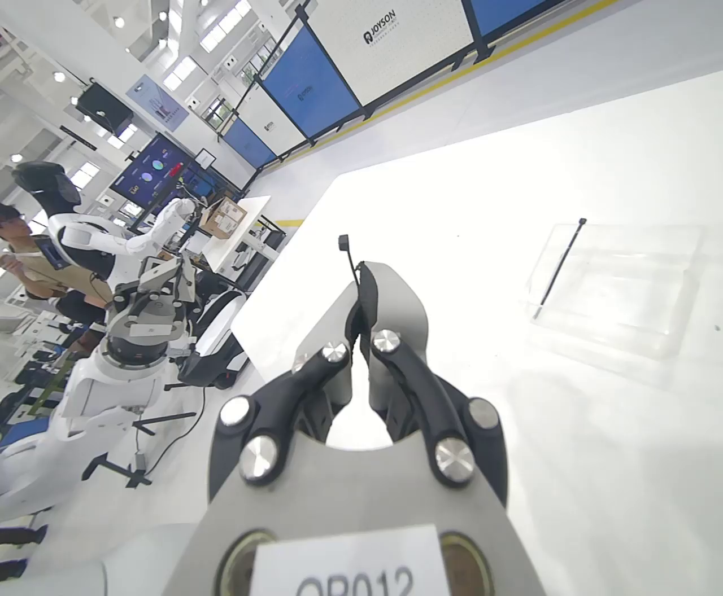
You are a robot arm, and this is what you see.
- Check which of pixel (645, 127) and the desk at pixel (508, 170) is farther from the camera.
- The desk at pixel (508, 170)
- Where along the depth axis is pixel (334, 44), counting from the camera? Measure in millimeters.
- ~2429 millimeters
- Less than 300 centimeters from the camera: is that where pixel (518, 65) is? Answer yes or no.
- Yes
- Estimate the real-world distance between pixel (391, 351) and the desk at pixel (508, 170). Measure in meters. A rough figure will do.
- ~0.41 meters
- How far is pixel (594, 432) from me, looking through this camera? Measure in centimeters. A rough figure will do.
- ~19 centimeters
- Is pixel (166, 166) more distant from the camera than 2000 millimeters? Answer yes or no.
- Yes
